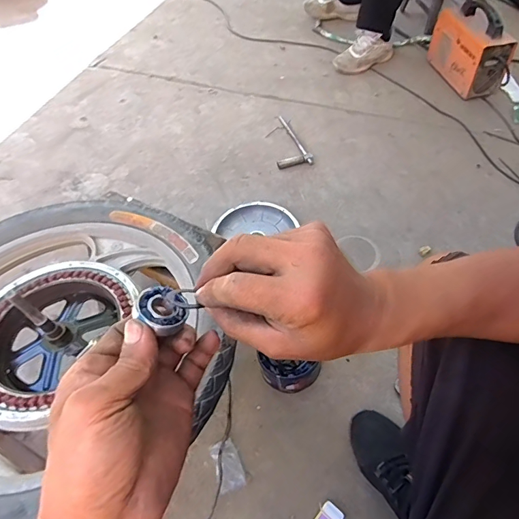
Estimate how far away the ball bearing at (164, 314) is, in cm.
25.6
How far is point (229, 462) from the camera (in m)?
0.689
